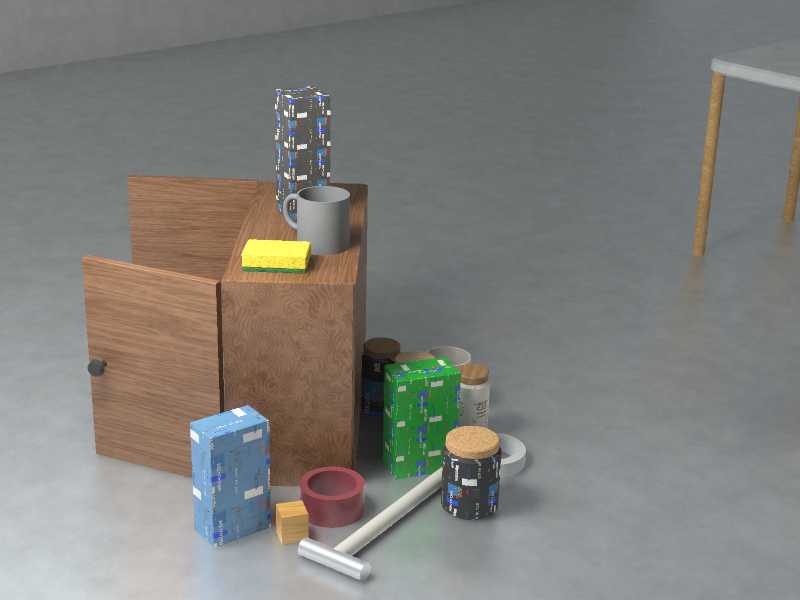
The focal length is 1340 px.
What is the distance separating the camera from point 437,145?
154.19 inches

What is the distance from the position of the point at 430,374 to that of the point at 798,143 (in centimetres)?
157.8

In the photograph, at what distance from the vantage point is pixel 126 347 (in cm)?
209.1

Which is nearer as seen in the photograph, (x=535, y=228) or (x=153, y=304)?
(x=153, y=304)

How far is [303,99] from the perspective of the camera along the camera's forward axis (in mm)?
2165

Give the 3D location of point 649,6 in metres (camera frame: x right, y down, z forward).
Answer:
(1.130, -1.330, 6.069)

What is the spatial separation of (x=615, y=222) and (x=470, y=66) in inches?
67.13

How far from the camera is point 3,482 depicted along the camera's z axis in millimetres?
2111

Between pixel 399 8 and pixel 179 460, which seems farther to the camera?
pixel 399 8

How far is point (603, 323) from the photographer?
9.002ft

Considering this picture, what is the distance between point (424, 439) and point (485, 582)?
0.313 meters

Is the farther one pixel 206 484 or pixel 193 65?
pixel 193 65

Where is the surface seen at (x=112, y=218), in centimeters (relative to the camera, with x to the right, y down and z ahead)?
(-70.1, -19.9, 326.5)

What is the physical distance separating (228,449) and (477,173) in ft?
6.246

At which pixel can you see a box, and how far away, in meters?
(301, 142), 2.191 meters

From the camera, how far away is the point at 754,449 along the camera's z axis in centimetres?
226.7

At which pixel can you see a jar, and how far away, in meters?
(474, 395), 2.221 meters

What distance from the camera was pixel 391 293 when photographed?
2.866 m

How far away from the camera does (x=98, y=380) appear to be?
7.018ft
